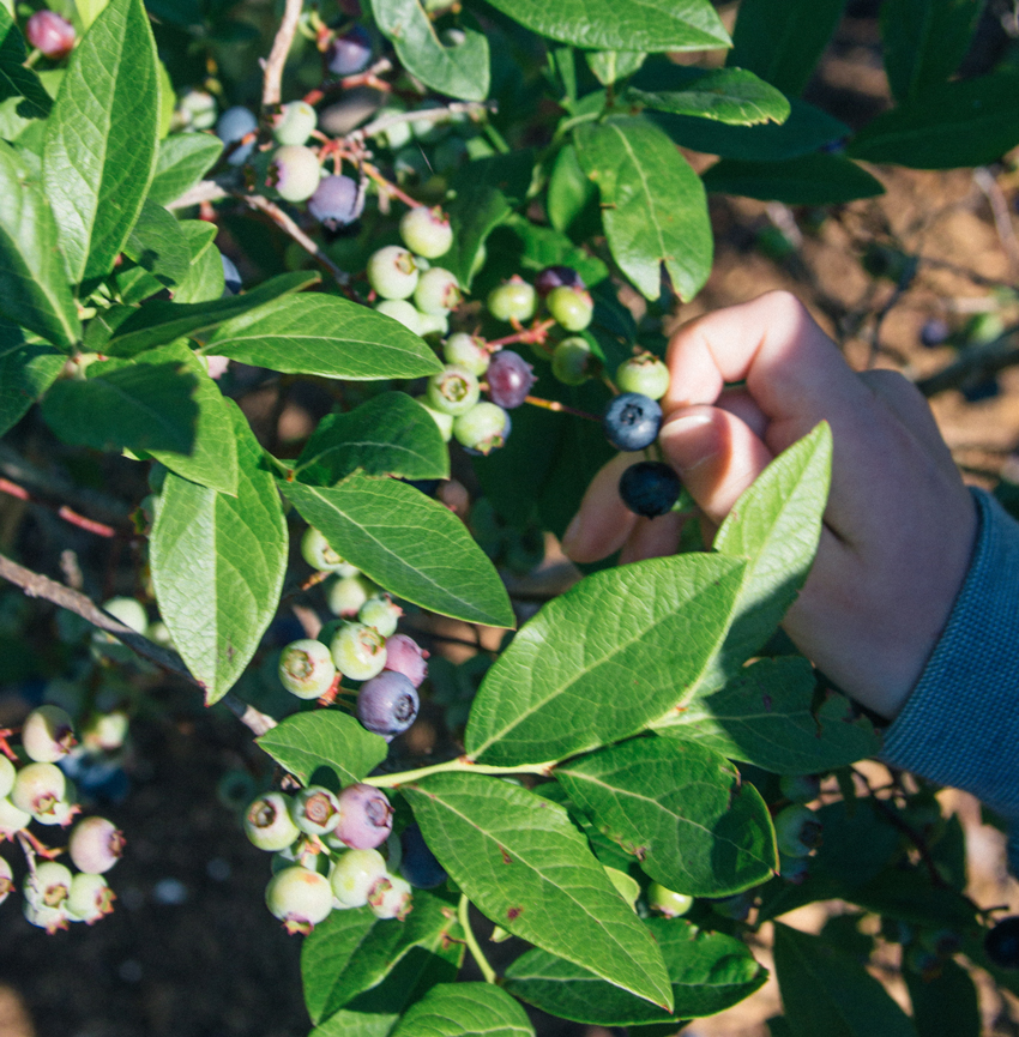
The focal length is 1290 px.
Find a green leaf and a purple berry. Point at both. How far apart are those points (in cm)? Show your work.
Green leaf: at (221, 565), depth ≈ 24.3 cm
Purple berry: at (387, 704), depth ≈ 26.6 cm
Offset in the image plane ≈ 4.2 cm
Depth offset = 26.6 - 24.3 = 2.3 cm
Total distance = √(offset in the image plane² + depth offset²) = √(4.2² + 2.3²) = 4.8 cm
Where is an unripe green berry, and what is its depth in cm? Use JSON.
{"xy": [299, 898], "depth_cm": 25.5}
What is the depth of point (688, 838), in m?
0.243
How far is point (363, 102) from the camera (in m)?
0.350
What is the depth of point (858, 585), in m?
0.313
